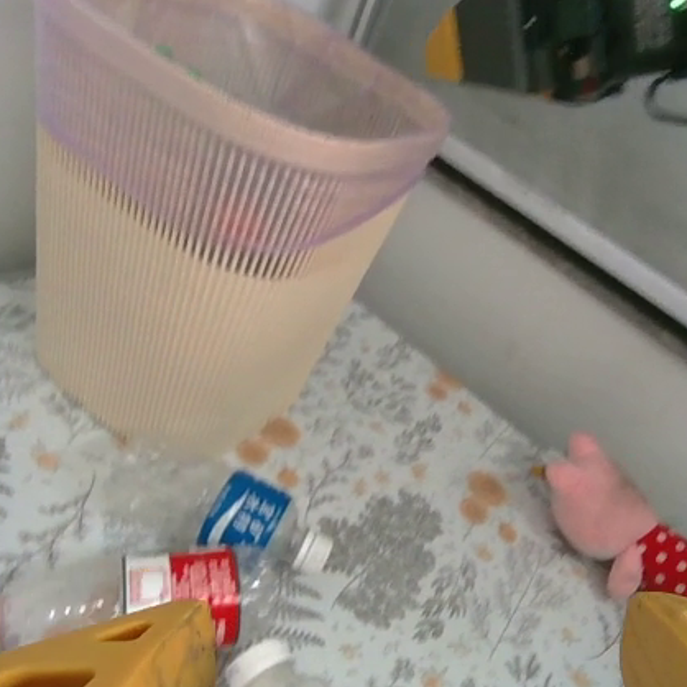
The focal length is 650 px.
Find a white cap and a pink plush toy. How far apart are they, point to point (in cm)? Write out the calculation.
White cap: at (265, 654), depth ≈ 38.6 cm
Pink plush toy: at (604, 518), depth ≈ 61.0 cm
Gap in the image plane ≈ 27.4 cm
Depth gap = 61.0 - 38.6 = 22.4 cm
Distance = √(gap in the image plane² + depth gap²) = √(27.4² + 22.4²) = 35.4 cm
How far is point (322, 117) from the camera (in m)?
0.559
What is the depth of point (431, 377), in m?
0.777
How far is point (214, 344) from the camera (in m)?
0.443
